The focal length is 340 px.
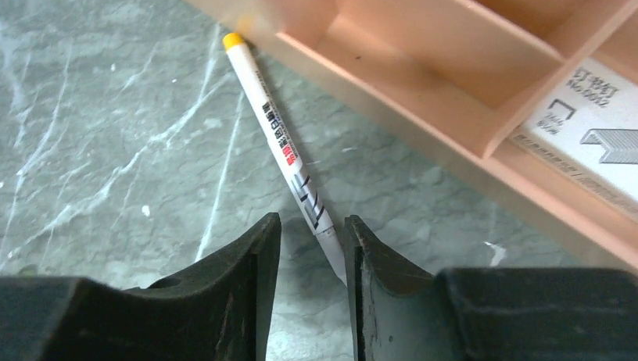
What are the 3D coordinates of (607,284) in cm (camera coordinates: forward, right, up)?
(3.2, 2.8, -1.0)

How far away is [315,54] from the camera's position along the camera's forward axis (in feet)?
0.383

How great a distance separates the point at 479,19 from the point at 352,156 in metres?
0.077

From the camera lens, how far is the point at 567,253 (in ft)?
0.457

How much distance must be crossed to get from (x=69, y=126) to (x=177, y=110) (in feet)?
0.196

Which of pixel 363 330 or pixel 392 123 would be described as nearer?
pixel 363 330

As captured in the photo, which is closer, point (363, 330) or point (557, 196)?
point (363, 330)

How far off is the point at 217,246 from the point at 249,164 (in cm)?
4.2

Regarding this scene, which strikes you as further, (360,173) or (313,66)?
(360,173)

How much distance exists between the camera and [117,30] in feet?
0.574

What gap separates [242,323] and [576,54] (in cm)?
10.8

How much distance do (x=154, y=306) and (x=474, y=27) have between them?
0.102 m

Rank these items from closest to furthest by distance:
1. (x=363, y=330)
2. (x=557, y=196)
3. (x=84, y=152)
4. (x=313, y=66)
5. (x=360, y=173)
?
(x=363, y=330) → (x=557, y=196) → (x=313, y=66) → (x=360, y=173) → (x=84, y=152)

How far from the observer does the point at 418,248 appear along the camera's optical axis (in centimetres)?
14.9

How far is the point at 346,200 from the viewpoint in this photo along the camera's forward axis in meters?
0.154

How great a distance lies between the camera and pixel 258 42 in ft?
0.511

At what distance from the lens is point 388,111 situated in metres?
0.119

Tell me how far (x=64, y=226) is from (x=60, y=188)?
0.020m

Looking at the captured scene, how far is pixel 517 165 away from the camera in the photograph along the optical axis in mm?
112

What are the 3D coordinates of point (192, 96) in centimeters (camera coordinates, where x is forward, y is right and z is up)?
(16.7, -6.2, 4.1)

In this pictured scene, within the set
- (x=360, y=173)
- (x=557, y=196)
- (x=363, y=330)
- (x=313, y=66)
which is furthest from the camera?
(x=360, y=173)

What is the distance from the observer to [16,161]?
0.590 feet

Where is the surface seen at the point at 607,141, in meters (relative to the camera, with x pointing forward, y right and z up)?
(0.101, 0.088, 0.012)
